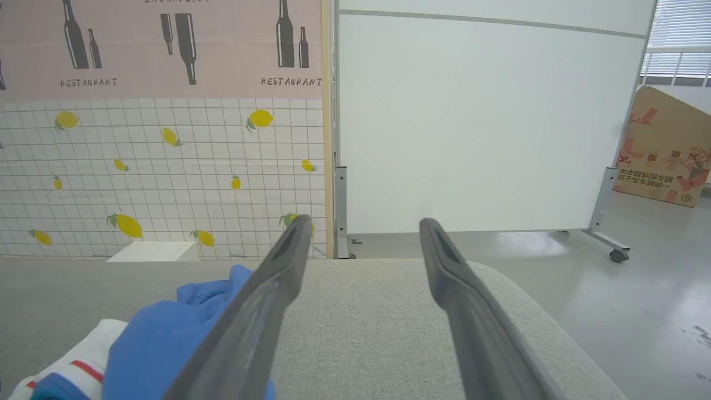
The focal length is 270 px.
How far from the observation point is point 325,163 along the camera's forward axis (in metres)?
0.880

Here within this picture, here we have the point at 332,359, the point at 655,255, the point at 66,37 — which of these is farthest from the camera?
the point at 655,255

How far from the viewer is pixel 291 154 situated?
866 mm

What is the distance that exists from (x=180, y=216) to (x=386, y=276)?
2.674 ft

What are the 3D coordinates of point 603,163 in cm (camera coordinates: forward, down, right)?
(112.3, -14.3, 105.1)

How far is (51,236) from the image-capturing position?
36.21 inches

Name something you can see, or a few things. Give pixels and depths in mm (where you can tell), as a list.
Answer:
- white partition (488, 122): 1046 mm
- garment (161, 339)

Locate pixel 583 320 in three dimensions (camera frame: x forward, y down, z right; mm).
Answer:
(799, 375, 691)

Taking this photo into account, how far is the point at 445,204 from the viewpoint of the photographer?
3.771 feet

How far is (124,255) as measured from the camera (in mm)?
856

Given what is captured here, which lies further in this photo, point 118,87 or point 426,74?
point 426,74

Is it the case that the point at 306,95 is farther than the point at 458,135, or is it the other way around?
the point at 458,135

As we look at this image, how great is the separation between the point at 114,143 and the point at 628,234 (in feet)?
7.059

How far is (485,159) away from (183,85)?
1.082 m

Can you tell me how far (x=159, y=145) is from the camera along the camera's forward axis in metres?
0.836

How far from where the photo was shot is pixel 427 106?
1017 mm

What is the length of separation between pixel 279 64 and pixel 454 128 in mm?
664

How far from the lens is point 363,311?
0.332 metres
